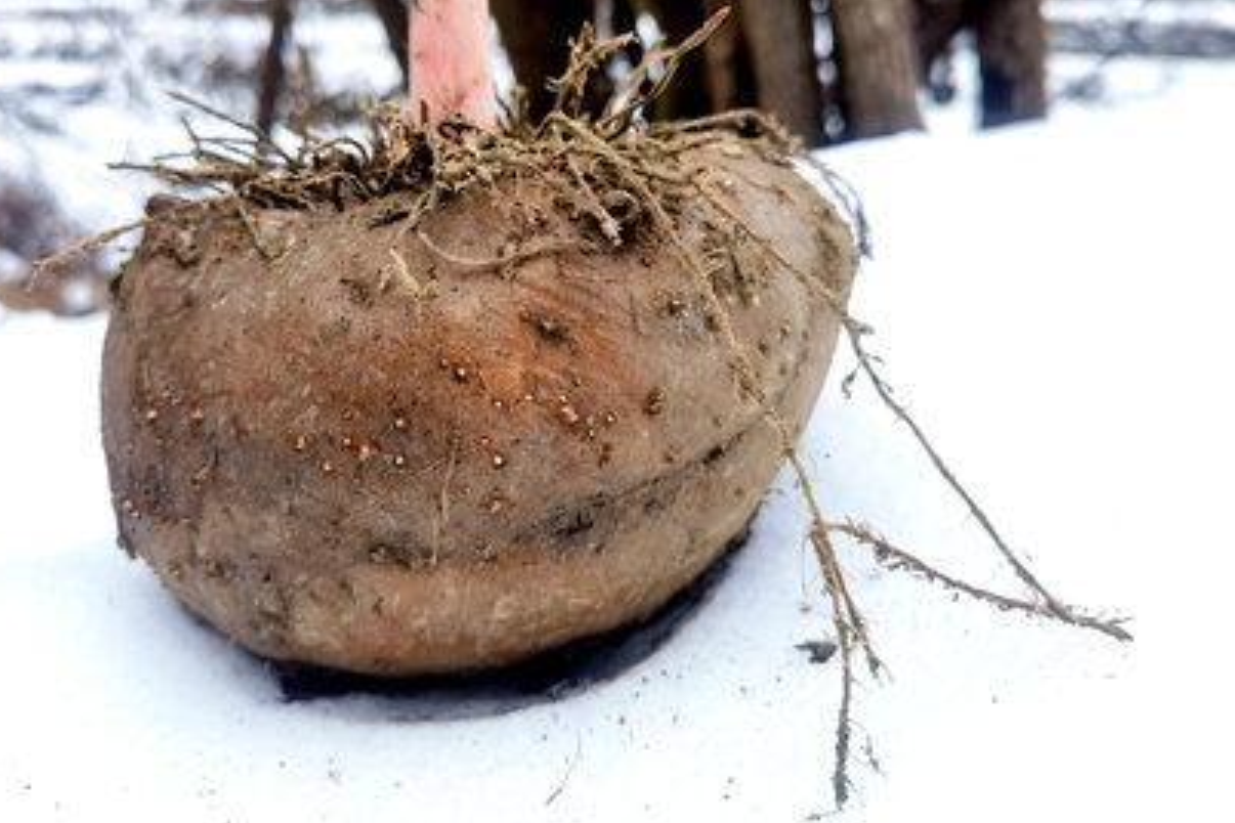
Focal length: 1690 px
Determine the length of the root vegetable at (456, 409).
18.5 centimetres
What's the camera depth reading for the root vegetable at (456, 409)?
41.9 centimetres
